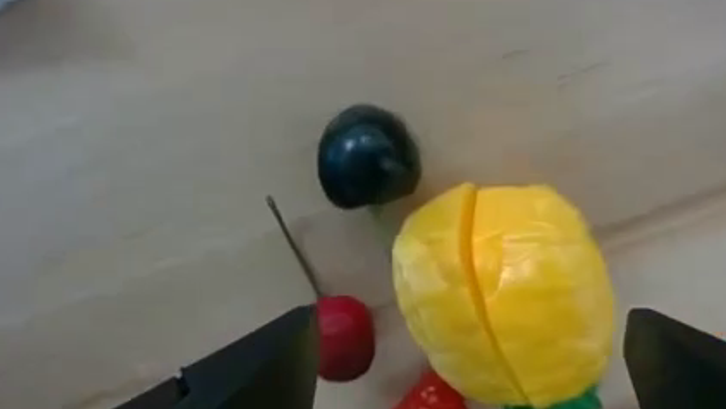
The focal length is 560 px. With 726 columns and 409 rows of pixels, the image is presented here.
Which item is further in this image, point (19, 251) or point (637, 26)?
point (19, 251)

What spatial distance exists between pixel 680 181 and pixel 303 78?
104 millimetres

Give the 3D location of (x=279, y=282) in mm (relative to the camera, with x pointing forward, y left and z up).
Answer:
(159, 23, -22)

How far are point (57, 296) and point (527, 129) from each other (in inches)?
5.47

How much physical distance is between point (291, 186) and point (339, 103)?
0.084 ft

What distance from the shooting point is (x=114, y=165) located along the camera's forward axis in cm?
15.5

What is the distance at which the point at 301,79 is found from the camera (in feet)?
0.475

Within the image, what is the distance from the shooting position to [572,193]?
14.6 cm

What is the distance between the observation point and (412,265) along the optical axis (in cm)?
11.6

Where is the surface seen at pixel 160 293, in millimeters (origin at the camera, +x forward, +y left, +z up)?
(163, 57, -25)

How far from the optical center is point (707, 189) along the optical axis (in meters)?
0.143

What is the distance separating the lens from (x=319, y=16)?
140 mm

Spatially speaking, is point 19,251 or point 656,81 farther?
point 19,251

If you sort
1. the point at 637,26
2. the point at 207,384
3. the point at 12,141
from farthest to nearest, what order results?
1. the point at 12,141
2. the point at 637,26
3. the point at 207,384

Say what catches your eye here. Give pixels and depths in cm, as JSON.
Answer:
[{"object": "red cherry", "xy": [343, 337], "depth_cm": 14.2}, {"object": "dark berry", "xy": [369, 158], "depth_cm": 13.0}]

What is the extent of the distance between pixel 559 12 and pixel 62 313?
159 mm

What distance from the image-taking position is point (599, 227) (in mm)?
148

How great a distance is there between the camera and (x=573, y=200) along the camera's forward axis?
0.147m
